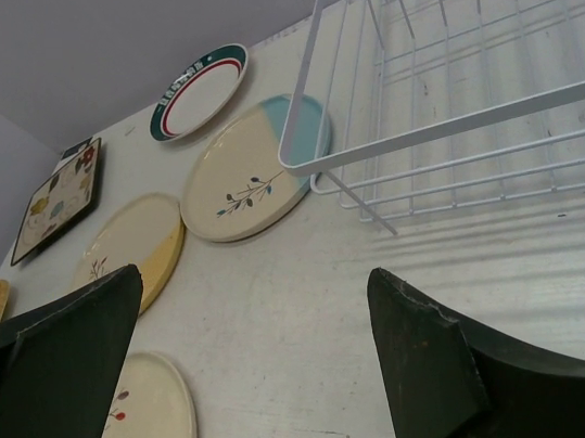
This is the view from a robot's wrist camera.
From where this photo was taken, how far away is the rack near (488,92)? -> 37.3 cm
Which of the two, the surface at (570,30) or the surface at (525,280), is further from the camera? -> the surface at (570,30)
In terms of distance to the camera, which is greater: the surface at (93,277) or the surface at (102,409)? -> the surface at (93,277)
Depth to the surface at (107,241), please. -> 59.0 cm
Please determine whether the surface at (551,327) is closer to the camera than the surface at (303,373). -> yes
